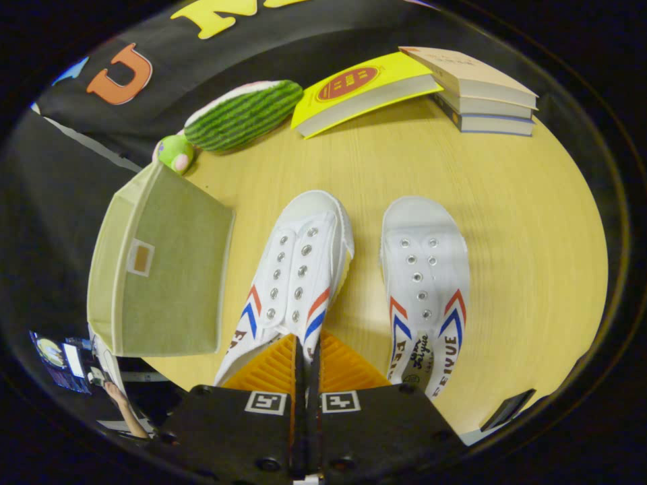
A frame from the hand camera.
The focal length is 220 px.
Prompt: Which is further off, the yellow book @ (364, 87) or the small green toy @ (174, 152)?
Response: the small green toy

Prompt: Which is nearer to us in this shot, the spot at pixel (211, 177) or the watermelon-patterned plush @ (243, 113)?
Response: the watermelon-patterned plush @ (243, 113)

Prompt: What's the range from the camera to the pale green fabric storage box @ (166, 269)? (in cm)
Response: around 20.6 centimetres

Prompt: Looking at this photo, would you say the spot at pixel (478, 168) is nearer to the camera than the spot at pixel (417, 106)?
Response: yes

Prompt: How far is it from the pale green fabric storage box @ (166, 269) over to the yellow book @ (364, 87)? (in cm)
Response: around 40.7 centimetres

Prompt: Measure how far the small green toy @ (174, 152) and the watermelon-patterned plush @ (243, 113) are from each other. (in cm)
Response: around 26.0 centimetres

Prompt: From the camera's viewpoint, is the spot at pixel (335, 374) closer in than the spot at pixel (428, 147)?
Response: yes

